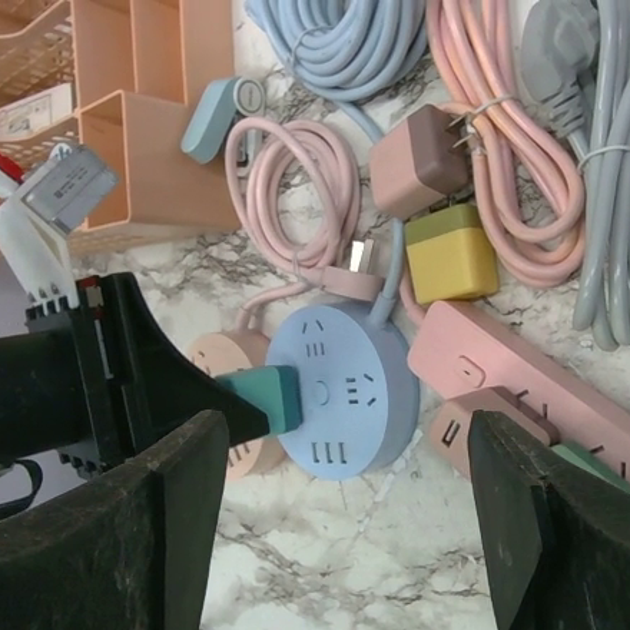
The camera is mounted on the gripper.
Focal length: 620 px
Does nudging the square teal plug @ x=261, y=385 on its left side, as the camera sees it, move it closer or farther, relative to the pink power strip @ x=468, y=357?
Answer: Closer.
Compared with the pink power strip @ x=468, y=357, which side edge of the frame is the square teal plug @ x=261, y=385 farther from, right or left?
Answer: Right.
